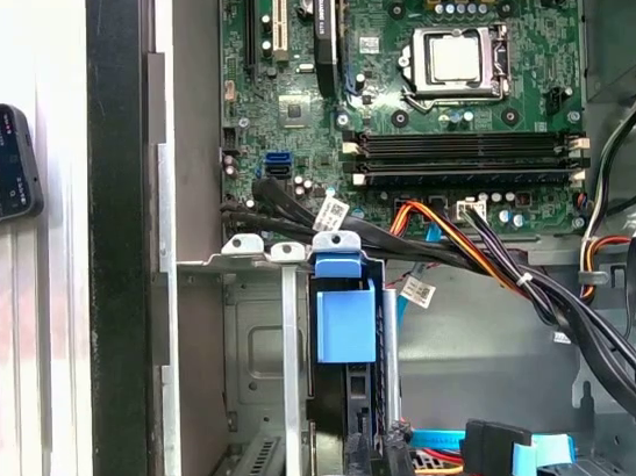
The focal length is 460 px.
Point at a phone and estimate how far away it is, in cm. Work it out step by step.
Pixel: (0, 165)
Edges: (9, 106), (9, 218)
Span in the image = 218 - 106 = 112 px
Real span ≈ 7.7 cm
Distance from the camera = focal length · real span / span in the image = 460 · 7.7 / 112 = 31.6 cm
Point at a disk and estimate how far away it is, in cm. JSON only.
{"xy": [347, 326], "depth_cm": 16.6}
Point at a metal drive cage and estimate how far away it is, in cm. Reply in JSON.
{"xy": [249, 337], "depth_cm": 31.9}
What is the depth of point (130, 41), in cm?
15.0
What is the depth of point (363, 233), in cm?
24.0
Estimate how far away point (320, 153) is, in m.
0.307
